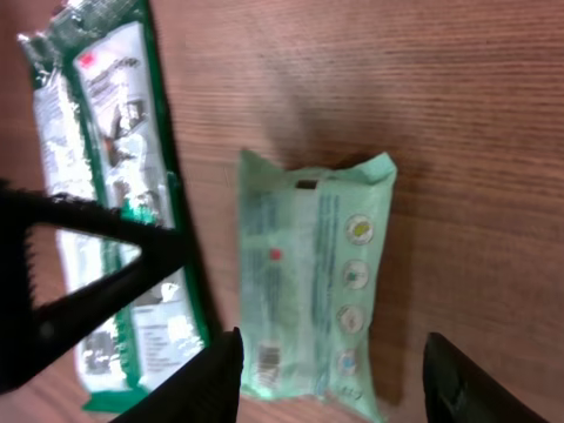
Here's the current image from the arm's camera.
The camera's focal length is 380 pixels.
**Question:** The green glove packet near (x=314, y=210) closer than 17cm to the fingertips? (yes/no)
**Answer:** Yes.

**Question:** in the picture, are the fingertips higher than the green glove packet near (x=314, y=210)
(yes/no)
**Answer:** No.

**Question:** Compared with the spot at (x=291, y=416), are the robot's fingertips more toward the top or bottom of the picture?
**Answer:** Top.

